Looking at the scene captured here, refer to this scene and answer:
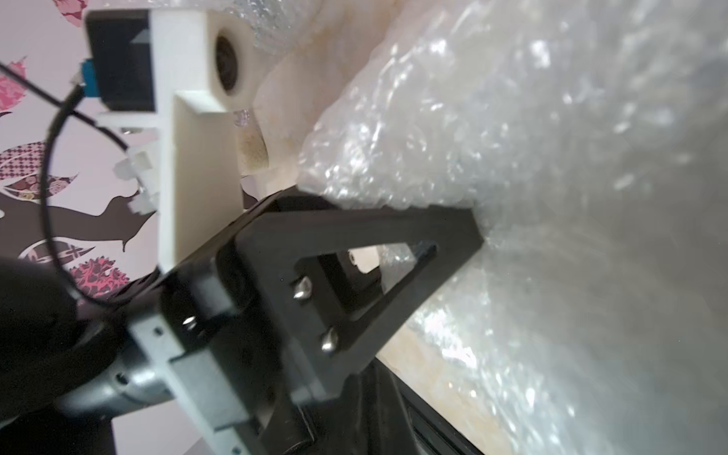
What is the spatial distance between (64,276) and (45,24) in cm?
55.0

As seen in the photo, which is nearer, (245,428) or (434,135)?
(434,135)

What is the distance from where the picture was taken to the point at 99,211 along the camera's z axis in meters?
0.535

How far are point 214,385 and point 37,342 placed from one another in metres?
0.072

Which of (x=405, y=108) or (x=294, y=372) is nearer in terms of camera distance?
(x=405, y=108)

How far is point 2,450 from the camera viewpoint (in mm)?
143

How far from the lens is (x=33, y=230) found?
497mm

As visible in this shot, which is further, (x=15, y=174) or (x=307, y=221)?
(x=15, y=174)

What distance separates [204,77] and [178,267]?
0.060 metres

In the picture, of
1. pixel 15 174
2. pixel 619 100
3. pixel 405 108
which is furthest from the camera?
pixel 15 174

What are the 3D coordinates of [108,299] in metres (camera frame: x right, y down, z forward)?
(-0.109, 0.028, 0.148)

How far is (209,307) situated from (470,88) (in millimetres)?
97

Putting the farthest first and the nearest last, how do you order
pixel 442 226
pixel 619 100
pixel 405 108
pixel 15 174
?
pixel 15 174 > pixel 442 226 > pixel 405 108 > pixel 619 100

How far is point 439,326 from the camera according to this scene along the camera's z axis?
0.421 ft

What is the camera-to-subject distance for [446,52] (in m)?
0.079

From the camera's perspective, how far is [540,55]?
0.069 m

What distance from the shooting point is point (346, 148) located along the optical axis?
0.375 ft

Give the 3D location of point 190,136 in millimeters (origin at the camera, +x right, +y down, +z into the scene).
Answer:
(-63, -31, 122)

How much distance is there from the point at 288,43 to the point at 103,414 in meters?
0.228

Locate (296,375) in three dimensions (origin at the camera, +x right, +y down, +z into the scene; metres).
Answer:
(-0.024, 0.049, 0.126)

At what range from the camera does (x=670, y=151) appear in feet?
0.199

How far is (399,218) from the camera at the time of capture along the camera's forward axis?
0.114 metres

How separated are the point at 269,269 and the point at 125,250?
579mm
